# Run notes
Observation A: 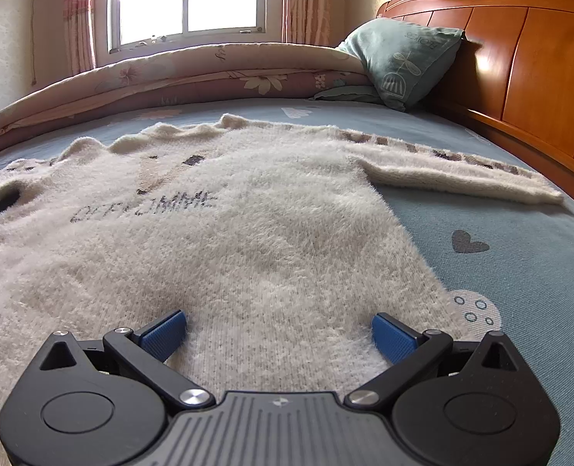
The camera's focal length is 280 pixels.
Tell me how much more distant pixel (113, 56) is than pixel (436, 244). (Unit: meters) approx. 1.657 m
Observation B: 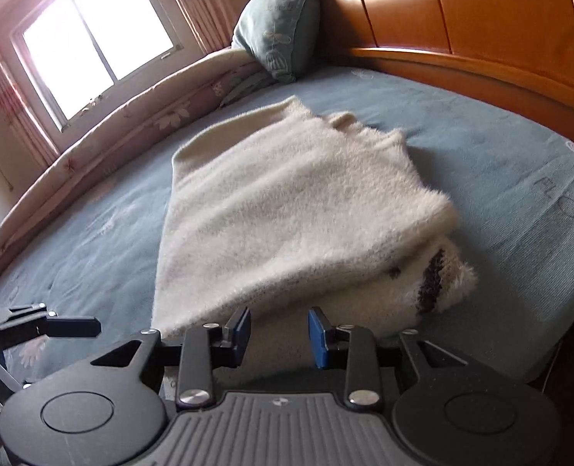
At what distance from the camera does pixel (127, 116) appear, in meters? approx. 0.906 m
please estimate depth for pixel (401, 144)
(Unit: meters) approx. 0.279 m
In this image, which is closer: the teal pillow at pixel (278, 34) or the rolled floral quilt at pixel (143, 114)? the teal pillow
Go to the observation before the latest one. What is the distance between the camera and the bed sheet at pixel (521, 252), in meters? approx. 0.203 m
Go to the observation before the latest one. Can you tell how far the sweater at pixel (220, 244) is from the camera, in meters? approx. 0.190 m
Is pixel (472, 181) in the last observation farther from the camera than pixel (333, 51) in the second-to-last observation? no
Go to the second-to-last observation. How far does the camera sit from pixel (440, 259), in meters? approx. 0.198 m
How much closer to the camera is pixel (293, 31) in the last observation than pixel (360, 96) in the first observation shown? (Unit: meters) 0.190 m
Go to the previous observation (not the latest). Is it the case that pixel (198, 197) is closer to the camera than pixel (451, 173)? yes
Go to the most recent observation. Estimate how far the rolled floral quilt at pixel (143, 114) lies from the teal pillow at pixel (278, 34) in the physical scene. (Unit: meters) approx. 0.570 m
